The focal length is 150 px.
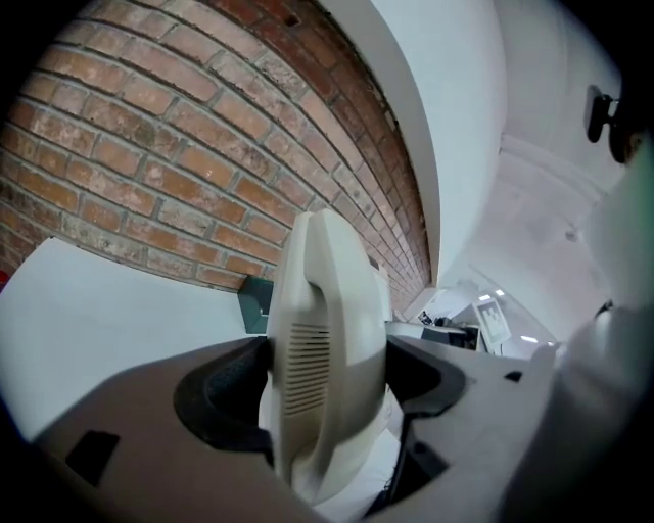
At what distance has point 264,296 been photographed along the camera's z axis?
1.262ft

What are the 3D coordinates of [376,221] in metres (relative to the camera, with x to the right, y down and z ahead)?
(0.202, -0.164, 0.599)

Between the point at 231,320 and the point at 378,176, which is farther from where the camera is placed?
the point at 378,176

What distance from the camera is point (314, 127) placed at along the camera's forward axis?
28.4 centimetres

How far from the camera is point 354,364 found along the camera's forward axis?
0.073 meters

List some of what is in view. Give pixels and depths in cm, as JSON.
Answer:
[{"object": "dark green rectangular box", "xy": [254, 298], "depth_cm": 35.0}]

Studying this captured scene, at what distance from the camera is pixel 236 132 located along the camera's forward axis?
0.216 meters

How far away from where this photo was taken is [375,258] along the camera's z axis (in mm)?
768

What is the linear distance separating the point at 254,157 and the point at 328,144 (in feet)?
0.590

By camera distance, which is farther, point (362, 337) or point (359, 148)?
point (359, 148)

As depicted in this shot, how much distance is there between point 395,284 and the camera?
1236 mm

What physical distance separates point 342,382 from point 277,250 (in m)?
0.394

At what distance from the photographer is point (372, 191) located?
19.45 inches

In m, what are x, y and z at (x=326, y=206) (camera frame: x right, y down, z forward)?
(-0.001, -0.158, 0.432)

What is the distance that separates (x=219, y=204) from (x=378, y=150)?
1.532ft

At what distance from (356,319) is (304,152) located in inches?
14.59

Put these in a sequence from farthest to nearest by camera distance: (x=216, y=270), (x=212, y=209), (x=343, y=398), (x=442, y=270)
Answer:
(x=442, y=270) > (x=216, y=270) > (x=212, y=209) > (x=343, y=398)

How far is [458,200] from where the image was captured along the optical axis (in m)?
0.646
